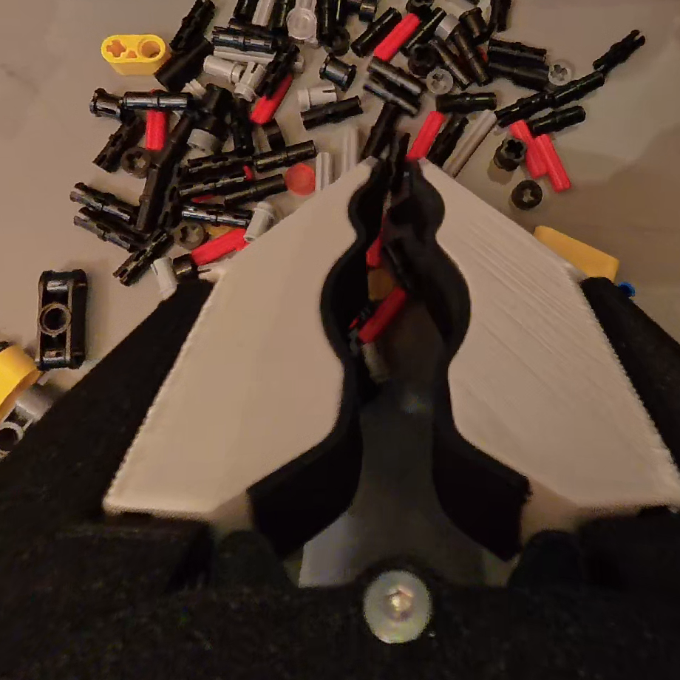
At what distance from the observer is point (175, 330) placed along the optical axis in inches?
3.56

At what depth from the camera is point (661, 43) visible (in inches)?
5.84

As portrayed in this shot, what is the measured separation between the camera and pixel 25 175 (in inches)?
6.03

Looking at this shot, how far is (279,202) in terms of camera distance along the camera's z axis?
5.87 inches

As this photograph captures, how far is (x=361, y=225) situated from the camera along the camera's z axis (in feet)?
0.37

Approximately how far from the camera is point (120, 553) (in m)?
0.07

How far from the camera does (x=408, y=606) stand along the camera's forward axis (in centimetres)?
5.9

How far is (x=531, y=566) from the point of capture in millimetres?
62

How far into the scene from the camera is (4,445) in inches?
5.82
